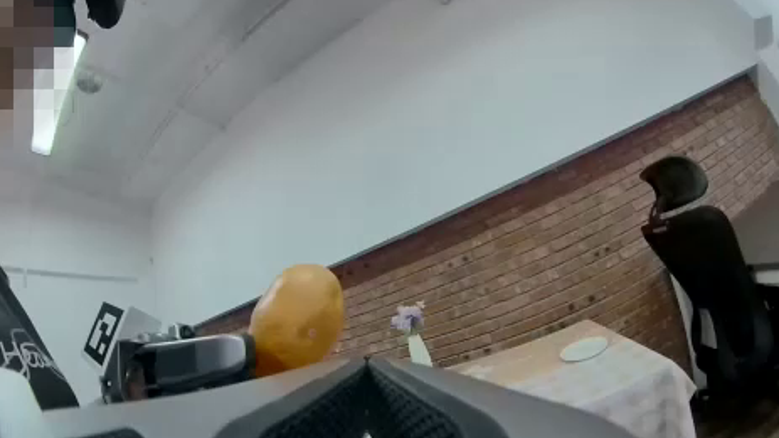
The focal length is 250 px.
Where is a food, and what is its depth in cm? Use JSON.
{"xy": [298, 319], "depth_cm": 16.9}
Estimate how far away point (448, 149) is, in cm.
123.8
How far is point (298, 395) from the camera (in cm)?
7.2
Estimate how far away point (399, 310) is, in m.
1.011
